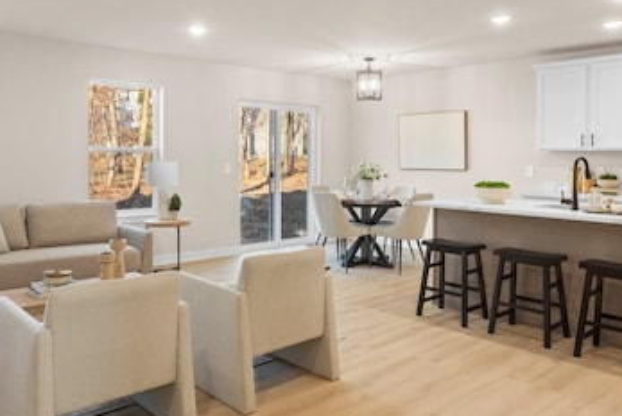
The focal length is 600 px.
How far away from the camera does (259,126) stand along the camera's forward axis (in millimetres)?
8070

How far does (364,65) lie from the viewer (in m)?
7.52

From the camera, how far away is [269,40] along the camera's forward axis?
6.04 m

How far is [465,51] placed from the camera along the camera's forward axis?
6.73m

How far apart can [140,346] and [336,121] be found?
6.61 metres

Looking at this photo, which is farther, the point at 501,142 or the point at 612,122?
the point at 501,142

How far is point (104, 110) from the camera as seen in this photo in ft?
21.1

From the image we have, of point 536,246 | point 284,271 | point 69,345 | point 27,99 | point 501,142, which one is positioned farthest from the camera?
point 501,142

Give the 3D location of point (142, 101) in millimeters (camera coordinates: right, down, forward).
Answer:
(-1970, -1244, 6776)

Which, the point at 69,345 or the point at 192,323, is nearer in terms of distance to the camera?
the point at 69,345

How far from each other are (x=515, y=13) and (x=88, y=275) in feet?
14.1

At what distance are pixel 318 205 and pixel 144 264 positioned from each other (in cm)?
215

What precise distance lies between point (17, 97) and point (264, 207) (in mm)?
3576

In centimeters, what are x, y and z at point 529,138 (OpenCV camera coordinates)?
(255, -82, 718)

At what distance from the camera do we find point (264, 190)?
8213mm

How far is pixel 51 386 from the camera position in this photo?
239 cm

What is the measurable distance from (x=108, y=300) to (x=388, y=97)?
21.9 ft

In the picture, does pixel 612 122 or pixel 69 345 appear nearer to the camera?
pixel 69 345

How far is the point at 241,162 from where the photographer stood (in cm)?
780

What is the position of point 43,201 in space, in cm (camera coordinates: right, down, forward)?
(-272, -7, 589)

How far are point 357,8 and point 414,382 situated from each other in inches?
115

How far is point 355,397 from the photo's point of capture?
11.1 feet

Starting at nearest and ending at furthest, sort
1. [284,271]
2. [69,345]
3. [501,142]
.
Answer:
[69,345]
[284,271]
[501,142]
